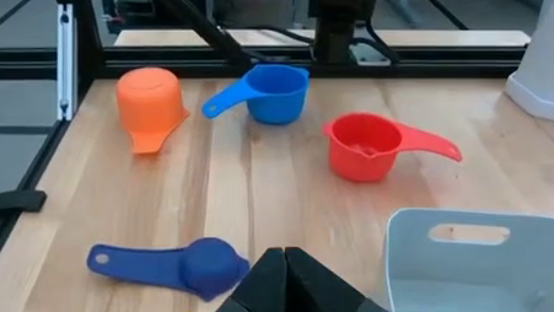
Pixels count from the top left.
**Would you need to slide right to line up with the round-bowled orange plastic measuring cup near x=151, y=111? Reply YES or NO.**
NO

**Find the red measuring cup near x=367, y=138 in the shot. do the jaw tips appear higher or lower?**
Lower

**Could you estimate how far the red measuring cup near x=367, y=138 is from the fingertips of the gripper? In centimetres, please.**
35.7 cm

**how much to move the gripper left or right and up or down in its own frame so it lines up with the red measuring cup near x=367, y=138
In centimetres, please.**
12.5 cm to the right and 3.8 cm down

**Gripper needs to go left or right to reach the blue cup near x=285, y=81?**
Right

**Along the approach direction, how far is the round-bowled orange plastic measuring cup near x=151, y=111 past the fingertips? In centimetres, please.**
37.0 cm

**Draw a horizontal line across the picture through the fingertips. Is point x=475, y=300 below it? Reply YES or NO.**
YES

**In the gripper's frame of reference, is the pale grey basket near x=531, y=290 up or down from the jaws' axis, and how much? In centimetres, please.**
11.9 cm down

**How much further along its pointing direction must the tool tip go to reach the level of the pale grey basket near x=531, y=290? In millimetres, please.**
163 mm

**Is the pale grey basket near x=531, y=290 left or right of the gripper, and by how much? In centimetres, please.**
21.1 cm to the right

